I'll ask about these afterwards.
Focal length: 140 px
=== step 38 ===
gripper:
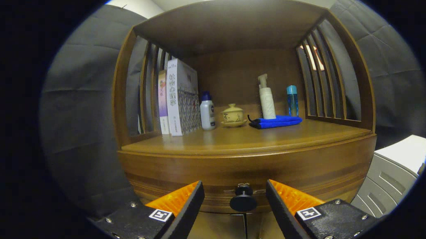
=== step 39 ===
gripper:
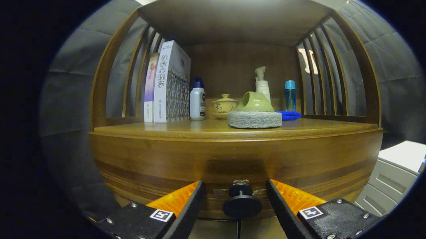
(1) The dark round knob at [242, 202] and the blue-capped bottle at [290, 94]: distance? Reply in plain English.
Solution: The distance from the dark round knob at [242, 202] to the blue-capped bottle at [290, 94] is 38.7 cm.
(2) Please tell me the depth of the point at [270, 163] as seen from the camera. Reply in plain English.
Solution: The point at [270, 163] appears at a camera distance of 12.8 cm.
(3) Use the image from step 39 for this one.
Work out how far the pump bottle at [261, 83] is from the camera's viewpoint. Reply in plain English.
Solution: The camera is separated from the pump bottle at [261, 83] by 39.0 cm.
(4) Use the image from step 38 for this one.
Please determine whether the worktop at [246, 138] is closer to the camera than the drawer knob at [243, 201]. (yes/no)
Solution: No.
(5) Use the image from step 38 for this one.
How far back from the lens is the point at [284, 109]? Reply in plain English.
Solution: Relative to the camera, the point at [284, 109] sits at a depth of 47.9 cm.
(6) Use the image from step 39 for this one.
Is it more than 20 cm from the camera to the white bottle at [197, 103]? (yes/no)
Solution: Yes.
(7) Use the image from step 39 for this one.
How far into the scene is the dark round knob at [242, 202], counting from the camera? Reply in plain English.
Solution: The camera depth at the dark round knob at [242, 202] is 9.6 cm.
